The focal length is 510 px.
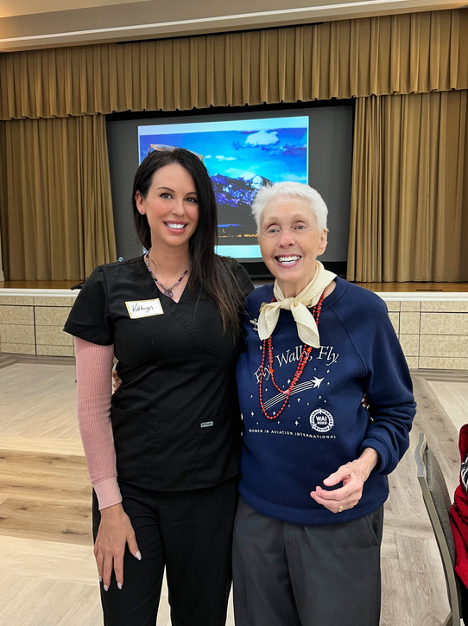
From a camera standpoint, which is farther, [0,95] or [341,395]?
[0,95]

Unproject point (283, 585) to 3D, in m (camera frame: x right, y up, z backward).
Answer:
(0.11, -0.60, -1.15)

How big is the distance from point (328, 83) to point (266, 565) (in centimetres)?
652

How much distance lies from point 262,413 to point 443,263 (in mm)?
6308

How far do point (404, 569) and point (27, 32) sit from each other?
7505mm

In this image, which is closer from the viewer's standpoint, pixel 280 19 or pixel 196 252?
pixel 196 252

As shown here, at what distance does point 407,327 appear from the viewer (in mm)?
5240

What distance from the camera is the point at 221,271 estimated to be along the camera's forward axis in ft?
4.44

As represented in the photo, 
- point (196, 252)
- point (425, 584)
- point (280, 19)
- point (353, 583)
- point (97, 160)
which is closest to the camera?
point (353, 583)

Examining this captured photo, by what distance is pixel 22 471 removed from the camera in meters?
3.03

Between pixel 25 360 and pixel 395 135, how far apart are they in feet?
17.5

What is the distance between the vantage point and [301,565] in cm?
110

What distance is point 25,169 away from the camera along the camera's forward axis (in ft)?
25.6

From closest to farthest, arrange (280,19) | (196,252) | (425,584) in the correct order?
(196,252) → (425,584) → (280,19)

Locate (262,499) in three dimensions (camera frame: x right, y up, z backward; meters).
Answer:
(0.06, -0.42, -1.15)

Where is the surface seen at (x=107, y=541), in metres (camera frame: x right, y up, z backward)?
(-0.29, -0.52, -1.18)

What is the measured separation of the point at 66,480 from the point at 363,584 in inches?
88.3

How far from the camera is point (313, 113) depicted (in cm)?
692

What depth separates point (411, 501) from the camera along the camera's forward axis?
2666 mm

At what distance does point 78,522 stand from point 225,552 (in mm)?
1540

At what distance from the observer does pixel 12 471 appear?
304 centimetres

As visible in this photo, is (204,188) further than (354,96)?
No

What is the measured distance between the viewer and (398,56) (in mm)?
6315
